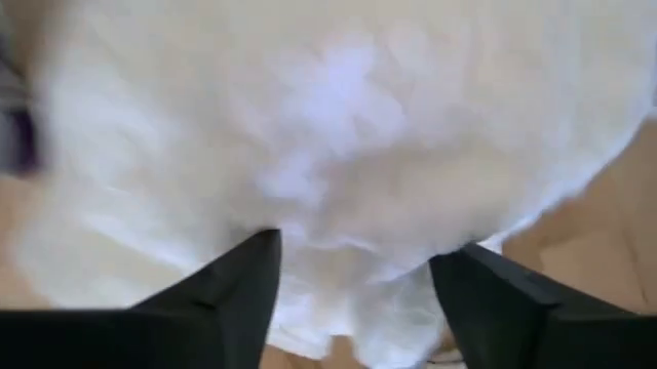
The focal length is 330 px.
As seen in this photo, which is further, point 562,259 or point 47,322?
point 562,259

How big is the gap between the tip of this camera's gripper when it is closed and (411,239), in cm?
1.9

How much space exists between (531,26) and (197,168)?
13.2 cm

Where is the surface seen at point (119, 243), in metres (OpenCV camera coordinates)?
(-0.094, 0.026, 0.150)

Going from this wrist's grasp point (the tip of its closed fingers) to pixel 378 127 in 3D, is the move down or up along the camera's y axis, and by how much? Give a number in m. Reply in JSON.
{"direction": "up", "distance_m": 0.040}

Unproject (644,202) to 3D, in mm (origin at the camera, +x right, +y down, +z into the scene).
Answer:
(172, 9, 180)

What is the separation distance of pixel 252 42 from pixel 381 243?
8.5cm

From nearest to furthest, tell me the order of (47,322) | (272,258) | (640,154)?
(47,322) < (272,258) < (640,154)

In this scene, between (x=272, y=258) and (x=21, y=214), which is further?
(x=21, y=214)

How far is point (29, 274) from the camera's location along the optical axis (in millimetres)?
158

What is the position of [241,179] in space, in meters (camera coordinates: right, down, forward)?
(-0.032, -0.002, 0.125)

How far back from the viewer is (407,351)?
0.138 meters

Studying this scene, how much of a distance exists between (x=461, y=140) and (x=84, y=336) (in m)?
0.116

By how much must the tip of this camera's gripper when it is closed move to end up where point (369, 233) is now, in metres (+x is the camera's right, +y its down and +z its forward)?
(0.004, -0.001, 0.011)

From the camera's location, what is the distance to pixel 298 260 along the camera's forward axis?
0.436ft

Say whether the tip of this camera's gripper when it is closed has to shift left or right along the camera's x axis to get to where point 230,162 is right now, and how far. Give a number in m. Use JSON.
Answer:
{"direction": "left", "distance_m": 0.047}

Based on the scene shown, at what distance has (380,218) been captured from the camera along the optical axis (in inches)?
4.67

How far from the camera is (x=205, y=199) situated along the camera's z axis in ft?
0.428

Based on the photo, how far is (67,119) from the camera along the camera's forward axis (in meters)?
0.134

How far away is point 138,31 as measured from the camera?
0.122 m

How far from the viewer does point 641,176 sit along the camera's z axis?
0.584ft

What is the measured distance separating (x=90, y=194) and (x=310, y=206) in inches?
3.84

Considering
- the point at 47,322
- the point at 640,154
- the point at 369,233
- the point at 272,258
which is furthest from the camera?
the point at 640,154

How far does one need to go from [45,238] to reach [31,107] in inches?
2.33

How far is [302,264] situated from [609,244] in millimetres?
175

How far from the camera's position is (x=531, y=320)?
0.201ft
